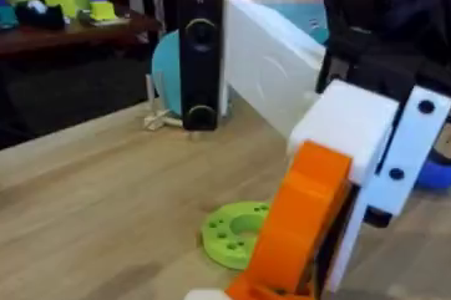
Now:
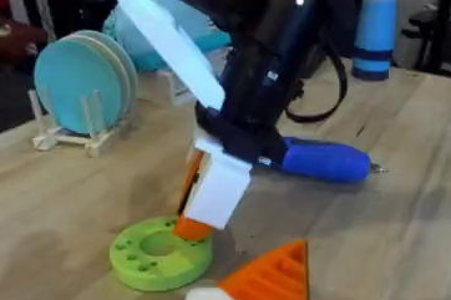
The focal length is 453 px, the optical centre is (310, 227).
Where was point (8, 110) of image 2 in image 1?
[118, 91]
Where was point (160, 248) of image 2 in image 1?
[248, 230]
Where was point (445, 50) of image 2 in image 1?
out of view
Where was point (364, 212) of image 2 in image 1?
[446, 220]
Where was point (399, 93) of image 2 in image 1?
out of view
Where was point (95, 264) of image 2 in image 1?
[188, 238]
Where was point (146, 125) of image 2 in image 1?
[243, 115]
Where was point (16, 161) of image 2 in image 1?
[128, 137]
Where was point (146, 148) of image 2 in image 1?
[241, 137]
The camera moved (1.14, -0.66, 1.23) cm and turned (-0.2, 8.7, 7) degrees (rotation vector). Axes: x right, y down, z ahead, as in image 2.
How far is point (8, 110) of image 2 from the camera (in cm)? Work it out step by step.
Match in image 1: (118, 91)
Lens distortion: small
Without the rotation = (118, 91) rotated by (0.2, -8.7, -7) degrees = (13, 109)
Parallax in x = 13 − 8 = 5 px, too small to triangulate
Depth ≈ 254.6 cm
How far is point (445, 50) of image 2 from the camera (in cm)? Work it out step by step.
Match in image 1: out of view, so can't triangulate
Depth ≈ 182.0 cm
